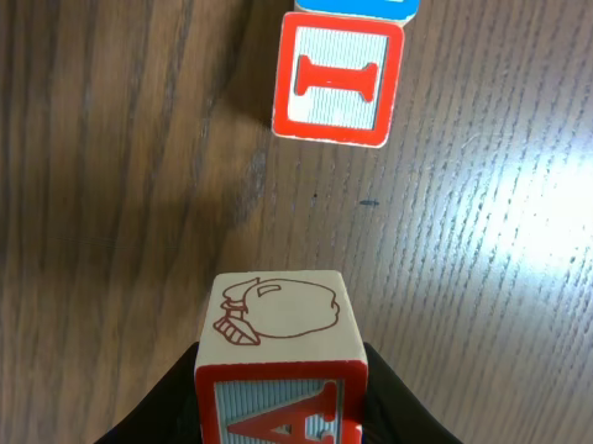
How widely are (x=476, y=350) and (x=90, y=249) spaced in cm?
14.7

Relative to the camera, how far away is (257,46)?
12.6cm

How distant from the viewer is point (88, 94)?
12.9 cm

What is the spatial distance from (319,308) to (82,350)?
0.116 m

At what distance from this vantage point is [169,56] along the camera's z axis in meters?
0.126

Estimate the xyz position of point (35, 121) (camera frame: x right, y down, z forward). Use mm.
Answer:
(-88, -34, 130)

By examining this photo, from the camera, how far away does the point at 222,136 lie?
0.434 ft

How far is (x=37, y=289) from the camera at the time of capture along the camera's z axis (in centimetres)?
14.5

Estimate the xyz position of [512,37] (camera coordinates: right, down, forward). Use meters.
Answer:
(0.067, -0.057, 0.126)

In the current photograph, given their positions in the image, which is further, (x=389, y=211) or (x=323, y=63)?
(x=389, y=211)

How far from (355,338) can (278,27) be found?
97 millimetres

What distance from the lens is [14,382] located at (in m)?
0.154

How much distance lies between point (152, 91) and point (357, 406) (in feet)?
0.363

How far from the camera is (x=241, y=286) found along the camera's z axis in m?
0.090

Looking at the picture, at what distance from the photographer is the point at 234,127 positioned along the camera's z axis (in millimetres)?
132

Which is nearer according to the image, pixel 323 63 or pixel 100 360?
pixel 323 63

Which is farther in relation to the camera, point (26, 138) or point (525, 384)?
point (525, 384)
